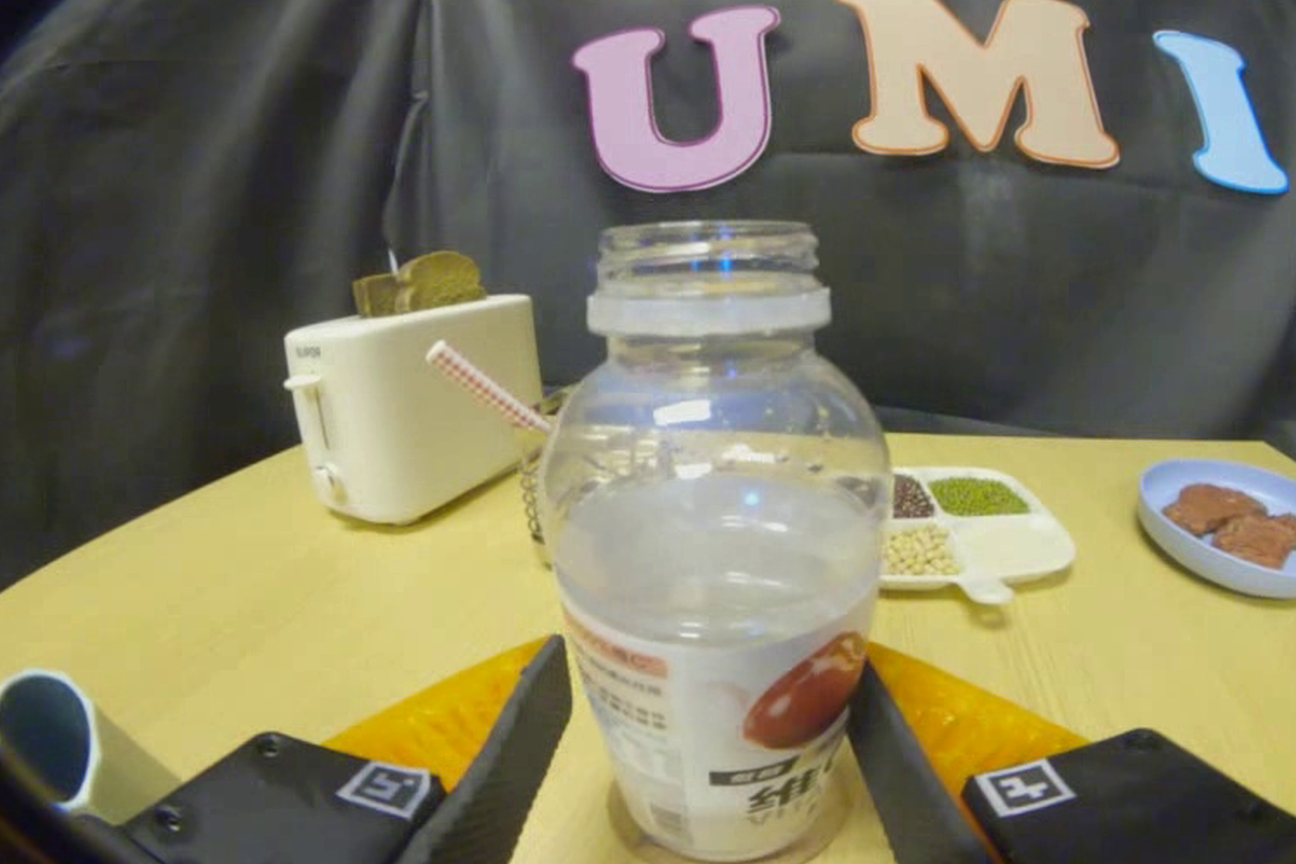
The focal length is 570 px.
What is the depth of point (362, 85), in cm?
62.9
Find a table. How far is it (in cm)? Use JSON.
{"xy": [293, 615], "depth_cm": 24.3}
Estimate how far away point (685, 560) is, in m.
0.082
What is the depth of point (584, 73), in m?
0.652
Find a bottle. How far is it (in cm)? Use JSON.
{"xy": [714, 546], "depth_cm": 8.2}
